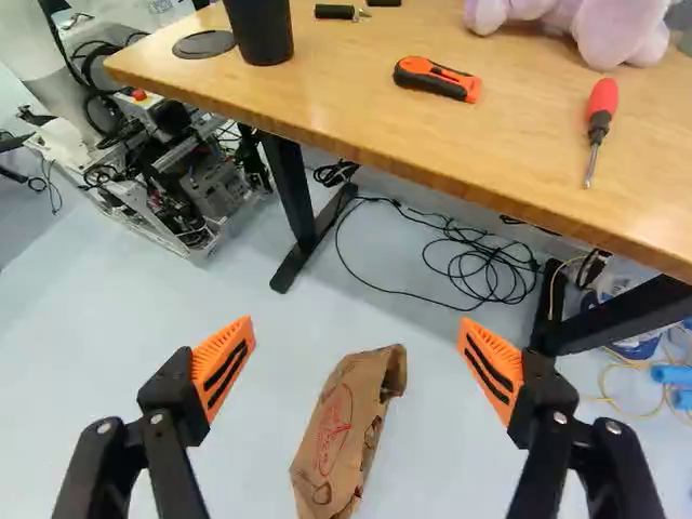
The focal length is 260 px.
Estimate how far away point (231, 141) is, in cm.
95.6
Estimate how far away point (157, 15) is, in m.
0.596
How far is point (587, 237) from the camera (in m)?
0.219
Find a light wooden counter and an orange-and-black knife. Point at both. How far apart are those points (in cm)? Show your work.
Light wooden counter: at (323, 88), depth ≈ 30.0 cm
Orange-and-black knife: at (439, 81), depth ≈ 28.8 cm
Gap in the image plane ≈ 13.2 cm
Depth gap = 30.0 − 28.8 = 1.2 cm
Distance = √(gap in the image plane² + depth gap²) = √(13.2² + 1.2²) = 13.3 cm
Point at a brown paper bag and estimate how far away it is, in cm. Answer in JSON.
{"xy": [341, 437], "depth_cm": 52.2}
